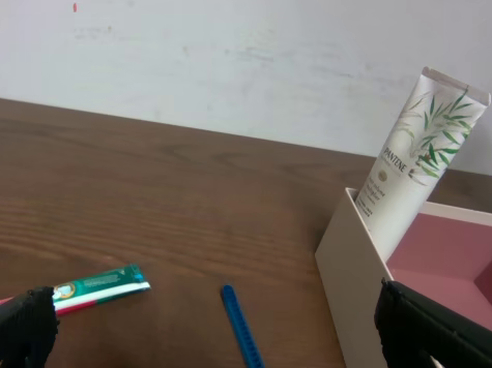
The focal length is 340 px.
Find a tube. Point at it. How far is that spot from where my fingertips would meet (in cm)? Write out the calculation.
Where the fingertips would meet: pixel (207, 301), depth ≈ 9.5 cm
Tube: pixel (445, 108), depth ≈ 23.3 cm
Forward = object depth - fingertip depth = 23.3 - 9.5 = 13.8 cm
Right of the fingertips ≈ 16.6 cm
Down from the fingertips ≈ -8.6 cm
Straight-line distance = sqrt(forward^2 + right^2 + down^2) = sqrt(13.8^2 + 16.6^2 + (-8.6)^2) = 23.2 cm
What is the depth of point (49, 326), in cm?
9.5
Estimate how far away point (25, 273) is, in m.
0.287
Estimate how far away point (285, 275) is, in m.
0.339
